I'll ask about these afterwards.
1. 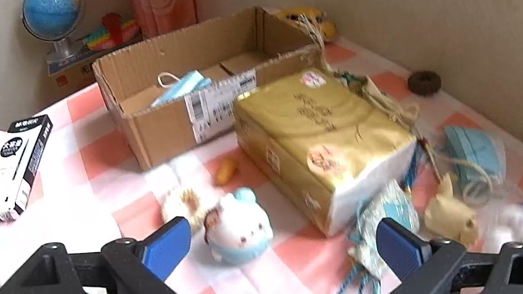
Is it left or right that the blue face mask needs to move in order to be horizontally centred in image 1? left
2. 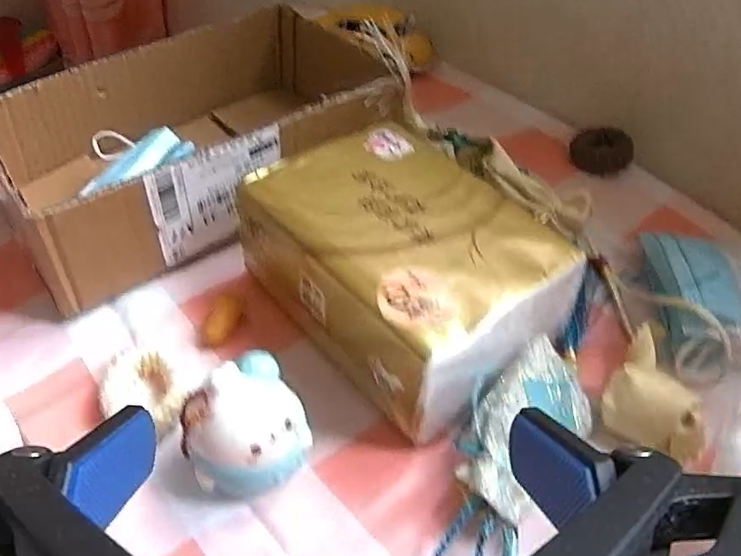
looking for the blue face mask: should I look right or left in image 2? right
